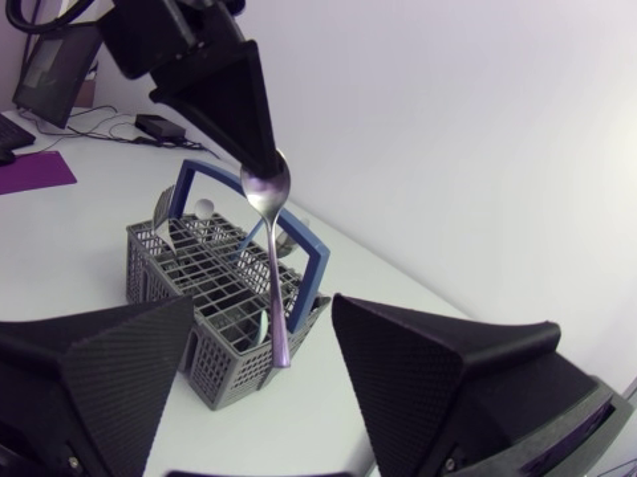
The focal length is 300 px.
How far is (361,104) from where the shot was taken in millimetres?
752

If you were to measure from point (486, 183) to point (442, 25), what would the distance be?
414mm

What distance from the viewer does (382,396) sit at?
0.251 feet

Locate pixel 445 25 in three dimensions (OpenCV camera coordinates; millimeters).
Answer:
(354, -527, 582)

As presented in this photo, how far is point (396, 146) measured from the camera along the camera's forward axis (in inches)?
29.11

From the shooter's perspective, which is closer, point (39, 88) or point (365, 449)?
point (365, 449)

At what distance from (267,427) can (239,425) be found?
0.03 m

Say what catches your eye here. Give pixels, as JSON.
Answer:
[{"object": "slim silver metal spoon", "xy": [272, 265]}]

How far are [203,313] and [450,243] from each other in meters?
0.65

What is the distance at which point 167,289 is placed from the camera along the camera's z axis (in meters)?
0.27

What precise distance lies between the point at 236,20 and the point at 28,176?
2.883ft

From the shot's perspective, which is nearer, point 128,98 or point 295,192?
point 295,192

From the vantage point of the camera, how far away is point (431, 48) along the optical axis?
0.62m

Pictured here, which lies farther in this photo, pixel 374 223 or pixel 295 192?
pixel 295 192

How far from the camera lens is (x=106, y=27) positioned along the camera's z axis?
82mm

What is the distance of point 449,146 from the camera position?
2.215 feet

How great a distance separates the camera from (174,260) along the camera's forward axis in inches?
11.77

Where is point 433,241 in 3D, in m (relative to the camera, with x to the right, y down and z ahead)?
(0.301, 0.011, 0.748)
